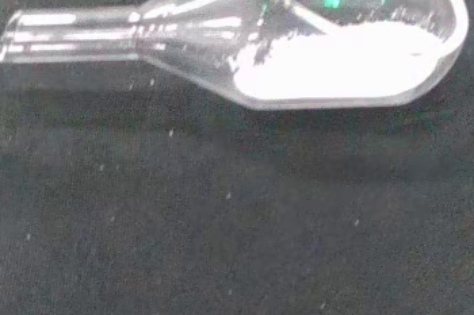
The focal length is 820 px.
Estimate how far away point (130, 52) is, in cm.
18.9
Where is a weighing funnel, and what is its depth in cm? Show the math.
Location: (299, 31)
Edge pixels: (6, 25), (469, 25)
Span in the image = 469 - 6 = 463 px
Actual span ≈ 10.4 cm
Distance from the camera = focal length · actual span / span in the image = 820 · 10.4 / 463 = 18.4 cm
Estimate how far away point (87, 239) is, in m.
0.180
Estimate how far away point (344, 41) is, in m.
0.186
